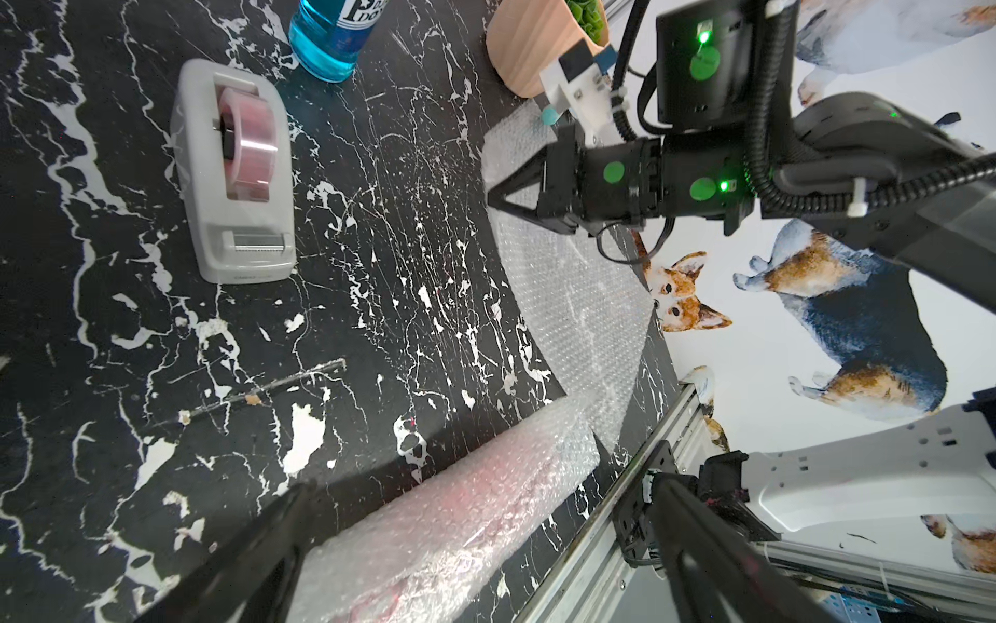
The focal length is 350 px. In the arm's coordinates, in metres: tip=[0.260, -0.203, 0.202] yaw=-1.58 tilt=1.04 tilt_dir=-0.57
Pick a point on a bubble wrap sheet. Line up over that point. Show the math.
Bubble wrap sheet: pixel (406, 567)
Spot straight below the gripper: (291, 465)
Offset right in the picture: about 0.055 m
Offset up in the picture: about -0.051 m
Picture right, in the arm's axes = (cos(yaw), sin(yaw)) = (cos(-1.58), sin(-1.58)) = (-0.009, -1.000)
Picture up, in the arm's axes = (-sin(yaw), cos(yaw)) = (1.000, -0.009)
Move = offset right * picture right + offset up * picture up = 0.055 * (-0.009, -1.000) + (-0.051) * (1.000, -0.009) = (-0.051, -0.055) m
Target = tip + move = (0.260, -0.203) + (-0.051, -0.055) = (0.209, -0.258) m
Distance to move = sqrt((-0.051)^2 + (-0.055)^2) = 0.075 m
Lined up to begin with (within 0.02 m)? 0.075 >= 0.02, so no
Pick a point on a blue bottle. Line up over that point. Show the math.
Blue bottle: pixel (330, 24)
Spot straight below the gripper: (291, 465)
Offset right in the picture: about -0.039 m, ignoring height (the point only appears right of the landing spot because of the viewpoint)
Offset up in the picture: about 0.287 m
Picture right, in the arm's axes = (cos(yaw), sin(yaw)) = (cos(-1.58), sin(-1.58)) = (-0.009, -1.000)
Picture up, in the arm's axes = (-sin(yaw), cos(yaw)) = (1.000, -0.009)
Move = offset right * picture right + offset up * picture up = -0.039 * (-0.009, -1.000) + 0.287 * (1.000, -0.009) = (0.287, 0.036) m
Target = tip + move = (0.260, -0.203) + (0.287, 0.036) = (0.547, -0.167) m
Distance to move = sqrt(0.287^2 + 0.036^2) = 0.289 m
Lined up to begin with (within 0.02 m)? 0.289 >= 0.02, so no
